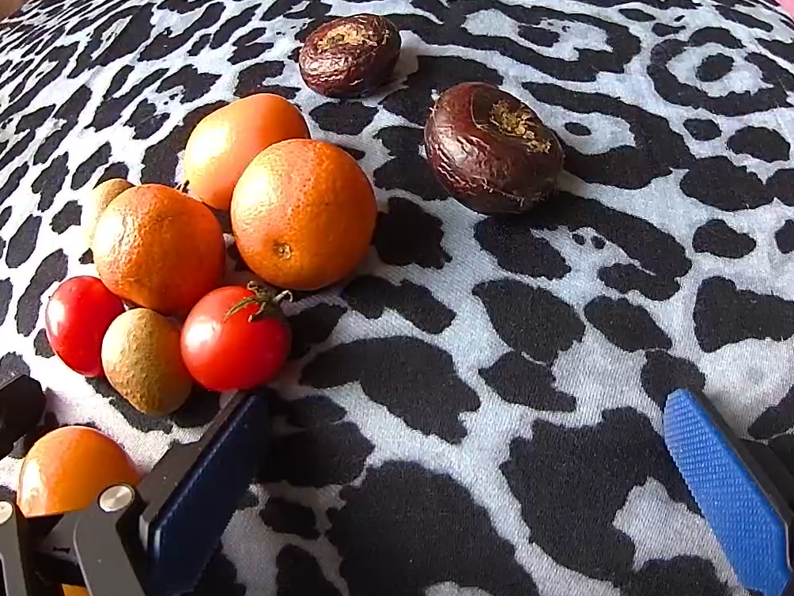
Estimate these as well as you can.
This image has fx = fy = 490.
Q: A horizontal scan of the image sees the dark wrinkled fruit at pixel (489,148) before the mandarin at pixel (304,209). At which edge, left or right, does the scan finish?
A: Left
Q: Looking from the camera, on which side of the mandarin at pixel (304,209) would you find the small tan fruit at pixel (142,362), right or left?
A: Left
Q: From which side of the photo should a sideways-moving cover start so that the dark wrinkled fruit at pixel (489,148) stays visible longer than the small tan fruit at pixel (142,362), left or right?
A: Left
